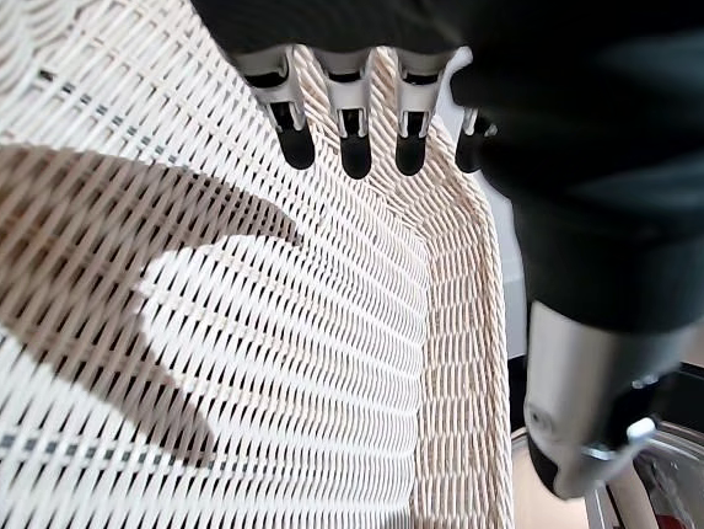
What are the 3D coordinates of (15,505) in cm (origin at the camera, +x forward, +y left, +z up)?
(10.2, 9.1, -6.5)

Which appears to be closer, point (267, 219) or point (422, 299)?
point (267, 219)

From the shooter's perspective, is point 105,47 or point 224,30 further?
point 105,47

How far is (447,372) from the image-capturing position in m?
0.280

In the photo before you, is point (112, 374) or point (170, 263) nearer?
point (112, 374)

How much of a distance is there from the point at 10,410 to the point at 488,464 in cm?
24.2

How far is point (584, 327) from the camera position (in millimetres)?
62

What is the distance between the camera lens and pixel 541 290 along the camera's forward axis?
6.5cm

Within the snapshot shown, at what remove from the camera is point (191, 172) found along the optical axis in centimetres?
16.7

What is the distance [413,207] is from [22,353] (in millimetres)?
253

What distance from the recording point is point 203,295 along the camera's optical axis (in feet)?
0.526

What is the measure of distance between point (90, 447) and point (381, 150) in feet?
0.733

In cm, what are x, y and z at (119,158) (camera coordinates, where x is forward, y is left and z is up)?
(14.5, 8.6, 3.9)

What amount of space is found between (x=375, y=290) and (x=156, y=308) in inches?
5.80

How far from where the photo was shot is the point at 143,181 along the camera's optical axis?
150mm

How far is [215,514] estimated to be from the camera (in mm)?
144

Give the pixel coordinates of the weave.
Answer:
[331, 363]

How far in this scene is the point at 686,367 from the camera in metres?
0.319
